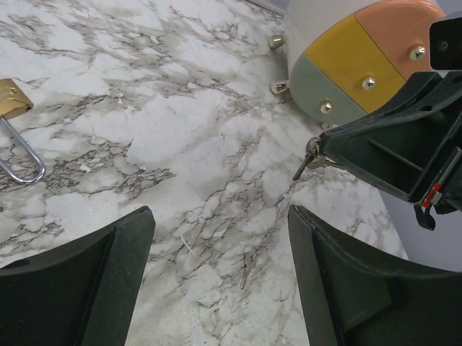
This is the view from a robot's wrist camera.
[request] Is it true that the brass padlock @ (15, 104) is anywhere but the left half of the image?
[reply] no
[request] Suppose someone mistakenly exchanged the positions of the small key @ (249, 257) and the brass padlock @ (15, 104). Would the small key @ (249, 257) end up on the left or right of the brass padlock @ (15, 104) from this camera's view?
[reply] left
